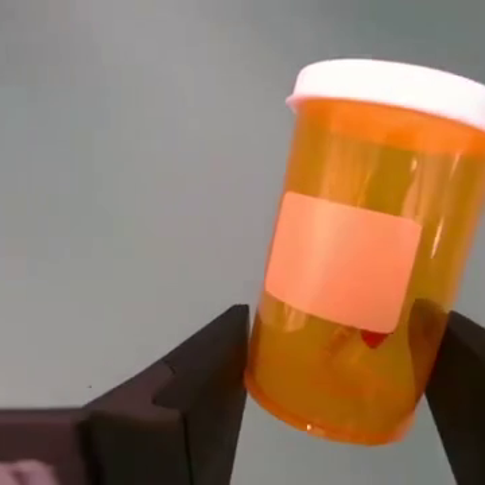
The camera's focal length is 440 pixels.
<question>I want a half-size crop that excludes the white cap at (415, 88). Which half do I discard, right or left?
(1) right
(2) left</question>
<answer>1</answer>
<question>Which half of the photo could you skip when looking for the white cap at (415, 88), right or left?
(1) left
(2) right</question>
<answer>1</answer>
